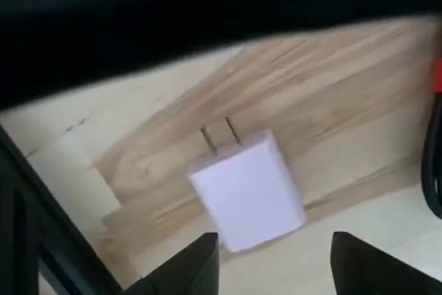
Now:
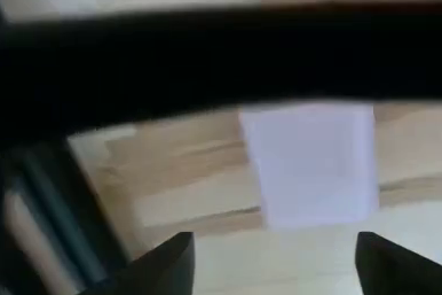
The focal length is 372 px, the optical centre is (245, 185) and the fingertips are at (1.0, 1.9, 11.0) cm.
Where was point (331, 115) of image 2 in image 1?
[252, 157]
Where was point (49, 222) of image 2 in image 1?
[68, 291]
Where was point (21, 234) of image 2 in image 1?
out of view
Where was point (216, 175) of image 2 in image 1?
[183, 227]
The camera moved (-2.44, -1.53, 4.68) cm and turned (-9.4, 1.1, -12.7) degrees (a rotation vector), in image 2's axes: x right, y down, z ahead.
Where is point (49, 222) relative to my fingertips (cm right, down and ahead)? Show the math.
Match in image 1: (68, 291)
Lens distortion: small
Without the rotation = (68, 291) rotated by (9.4, -1.1, 12.7) degrees = (51, 187)
Parallax in y = 187 - 222 = -35 px
Pixels from centre = 187 - 185 = 2 px
Depth = (focal length × move down - pixels from centre × move ahead) / parallax = (372 × (-1.53) - 2 × 4.68) / (-35) = (-569.16 - 9.36) / (-35) = -578.52 / (-35) = 16.5 cm
Right of the camera = (x - centre x) × depth / focal length = (49 - 245) × 16.5 / 372 = -8.7 cm
Down from the camera = (y - centre y) × depth / focal length = (222 - 185) × 16.5 / 372 = 1.6 cm
From the fingertips = (right, down, depth) - fingertips = (-8.7, 1.6, 16.5) - (1.0, 1.9, 11.0) = (-9.7, -0.3, 5.5) cm
Between the fingers? no
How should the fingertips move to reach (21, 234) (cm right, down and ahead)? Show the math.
Match in image 1: out of view, so can't triangulate
Depth ≈ 16.5 cm
Right of the camera = (x - centre x) × depth / focal length = (21 - 245) × 16.5 / 372 = -9.9 cm
Down from the camera = (y - centre y) × depth / focal length = (234 - 185) × 16.5 / 372 = 2.2 cm
From the fingertips = (right, down, depth) - fingertips = (-9.9, 2.2, 16.5) - (1.0, 1.9, 11.0) = (-10.9, 0.3, 5.5) cm
Between the fingers? no
